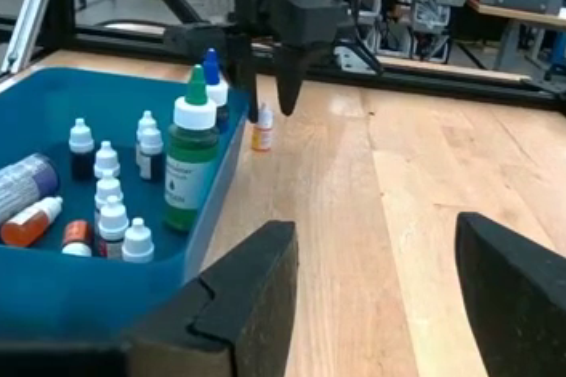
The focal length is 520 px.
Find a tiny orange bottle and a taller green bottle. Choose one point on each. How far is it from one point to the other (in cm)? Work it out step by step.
Tiny orange bottle: pixel (24, 228), depth ≈ 31.9 cm
Taller green bottle: pixel (191, 151), depth ≈ 34.8 cm
Difference in the image plane ≈ 10.7 cm
Depth difference = 34.8 - 31.9 = 2.9 cm
Distance = sqrt(difference in the image plane^2 + depth difference^2) = sqrt(10.7^2 + 2.9^2) = 11.1 cm
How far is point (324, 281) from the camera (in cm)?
34.4
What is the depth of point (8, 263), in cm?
22.9
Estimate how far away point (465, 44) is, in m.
3.309
